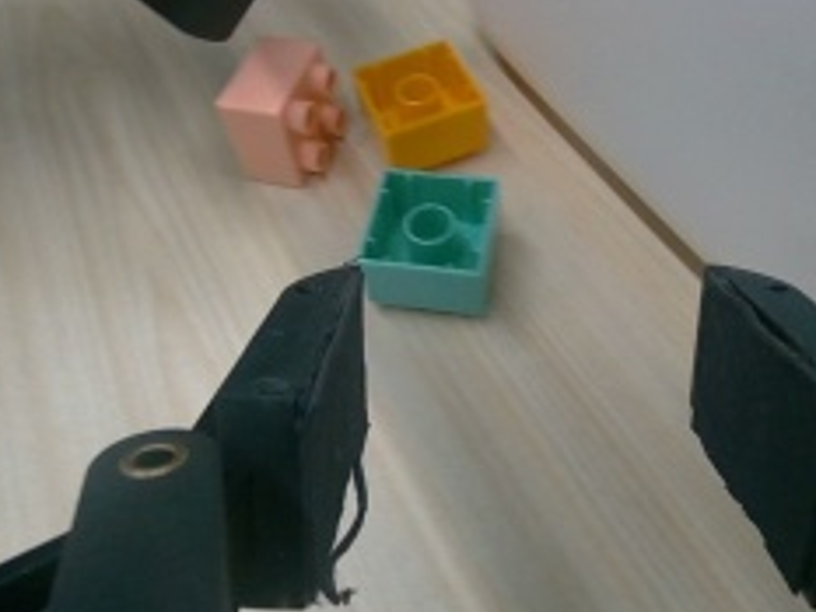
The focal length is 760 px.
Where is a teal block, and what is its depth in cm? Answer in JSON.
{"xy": [425, 250], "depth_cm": 19.3}
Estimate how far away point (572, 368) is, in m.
0.193
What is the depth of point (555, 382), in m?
0.191
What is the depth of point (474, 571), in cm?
16.6
